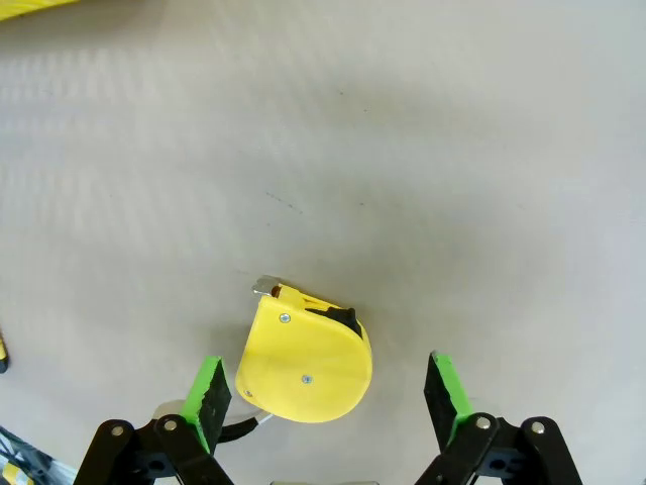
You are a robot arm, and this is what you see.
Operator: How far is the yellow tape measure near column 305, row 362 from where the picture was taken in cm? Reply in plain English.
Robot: The distance from the camera to the yellow tape measure near column 305, row 362 comes out to 14.9 cm.
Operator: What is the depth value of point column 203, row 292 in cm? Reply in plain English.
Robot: The distance from the camera to point column 203, row 292 is 16.5 cm.
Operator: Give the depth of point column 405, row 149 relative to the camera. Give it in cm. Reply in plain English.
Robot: The distance from the camera to point column 405, row 149 comes out to 14.0 cm.
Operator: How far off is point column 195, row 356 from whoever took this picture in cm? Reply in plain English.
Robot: From the viewpoint of this photo, point column 195, row 356 is 17.7 cm away.
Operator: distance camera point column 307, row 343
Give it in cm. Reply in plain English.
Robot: Along the camera's viewing axis, point column 307, row 343 is 14.7 cm out.
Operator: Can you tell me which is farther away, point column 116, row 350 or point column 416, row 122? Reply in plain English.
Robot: Between point column 416, row 122 and point column 116, row 350, the one that lies farther from the camera is point column 116, row 350.
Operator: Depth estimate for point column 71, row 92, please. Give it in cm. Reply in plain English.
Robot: The estimated depth of point column 71, row 92 from the camera is 13.6 cm.
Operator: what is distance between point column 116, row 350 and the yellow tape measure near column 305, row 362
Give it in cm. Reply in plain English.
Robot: In the real scene, point column 116, row 350 and the yellow tape measure near column 305, row 362 are separated by 11.4 cm, point to point.
